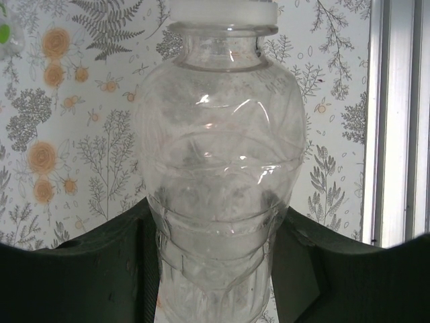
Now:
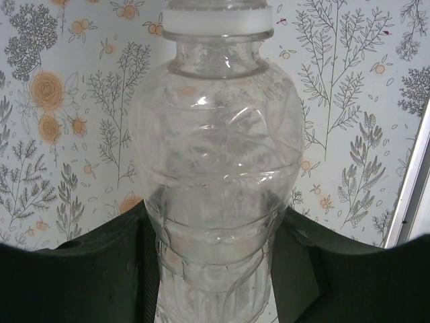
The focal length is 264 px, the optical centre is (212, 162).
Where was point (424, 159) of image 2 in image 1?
[376, 179]
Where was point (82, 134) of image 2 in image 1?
[73, 192]
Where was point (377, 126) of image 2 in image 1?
[330, 156]
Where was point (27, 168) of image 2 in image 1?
[22, 230]
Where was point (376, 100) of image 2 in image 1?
[324, 134]
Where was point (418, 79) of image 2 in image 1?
[354, 114]
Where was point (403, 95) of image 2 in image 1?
[345, 127]
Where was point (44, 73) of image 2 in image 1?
[39, 142]
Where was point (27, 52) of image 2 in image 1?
[25, 127]
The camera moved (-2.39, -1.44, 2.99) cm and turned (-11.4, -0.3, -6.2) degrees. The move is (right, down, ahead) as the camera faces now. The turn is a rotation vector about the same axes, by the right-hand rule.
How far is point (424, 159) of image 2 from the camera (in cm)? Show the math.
Same point in image 1: (376, 179)
Lens distortion: small
With the camera's turn undone = (376, 179) rotated by (11.4, 0.3, 6.2) degrees = (378, 144)
Shift in x = 378 − 424 = -46 px
Pixels from centre = 378 − 212 = 166 px
Depth = (focal length × move right − pixels from centre × move ahead) / shift = (264 × (-2.39) − 166 × 2.99) / (-46) = (-630.96 − 496.34) / (-46) = -1127.3 / (-46) = 24.5 cm
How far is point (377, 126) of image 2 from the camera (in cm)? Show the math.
Same point in image 1: (330, 156)
Lens distortion: small
With the camera's turn undone = (330, 156) rotated by (11.4, 0.3, 6.2) degrees = (337, 116)
Shift in x = 337 − 377 = -40 px
Pixels from centre = 337 − 212 = 125 px
Depth = (focal length × move right − pixels from centre × move ahead) / shift = (264 × (-2.39) − 125 × 2.99) / (-40) = (-630.96 − 373.75) / (-40) = -1004.71 / (-40) = 25.1 cm
